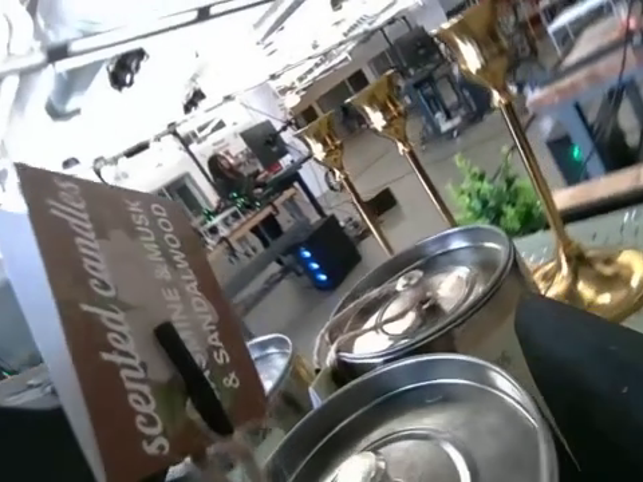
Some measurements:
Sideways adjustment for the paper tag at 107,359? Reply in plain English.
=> 0.05 meters to the left, more or less.
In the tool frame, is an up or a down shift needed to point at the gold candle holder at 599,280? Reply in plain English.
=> It's down.
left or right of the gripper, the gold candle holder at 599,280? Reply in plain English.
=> Right, I think.
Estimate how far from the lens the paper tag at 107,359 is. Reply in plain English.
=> The paper tag at 107,359 sits about 0.07 meters away.
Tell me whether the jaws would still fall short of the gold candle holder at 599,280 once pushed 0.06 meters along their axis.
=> yes
